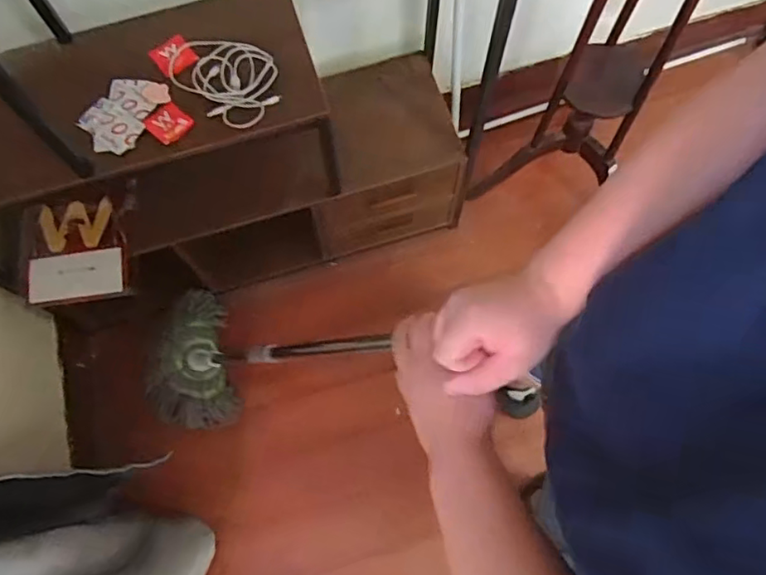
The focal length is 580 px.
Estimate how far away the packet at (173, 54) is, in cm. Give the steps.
Opposite edges: (157, 67), (190, 45)
Actual span ~ 6.8 cm
Span in pixels = sqrt((190 - 157)**2 + (67 - 45)**2) = 40 px
Distance = focal length * actual span / span in pixels = 580 * 6.8 / 40 = 98.6 cm
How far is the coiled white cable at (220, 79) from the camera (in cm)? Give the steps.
Opposite edges: (172, 81), (276, 81)
Actual span ~ 17.2 cm
Span in pixels = 276 - 172 = 104 px
Distance = focal length * actual span / span in pixels = 580 * 17.2 / 104 = 95.9 cm
